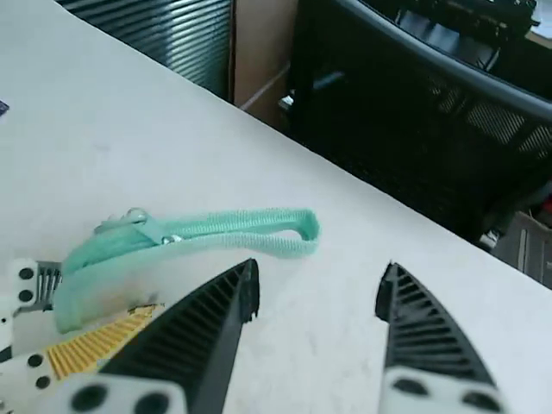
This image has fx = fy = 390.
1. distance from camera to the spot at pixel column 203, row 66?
129.5 centimetres
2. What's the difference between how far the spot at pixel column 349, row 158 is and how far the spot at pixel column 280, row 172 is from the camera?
23.6 centimetres
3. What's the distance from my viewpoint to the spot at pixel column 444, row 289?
48.4 centimetres
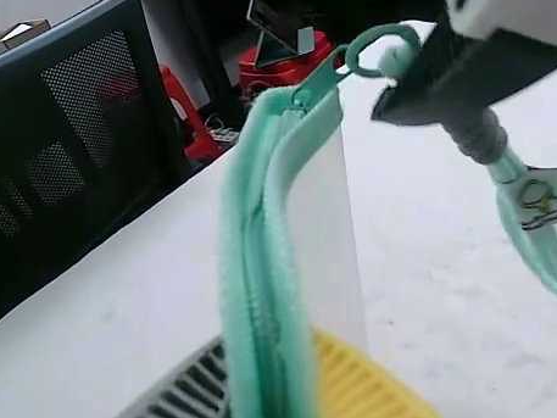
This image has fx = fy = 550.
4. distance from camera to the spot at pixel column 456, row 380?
30.8 centimetres
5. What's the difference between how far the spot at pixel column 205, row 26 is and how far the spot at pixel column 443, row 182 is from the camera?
159.4 centimetres
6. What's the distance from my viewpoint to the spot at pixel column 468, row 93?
13.5 centimetres
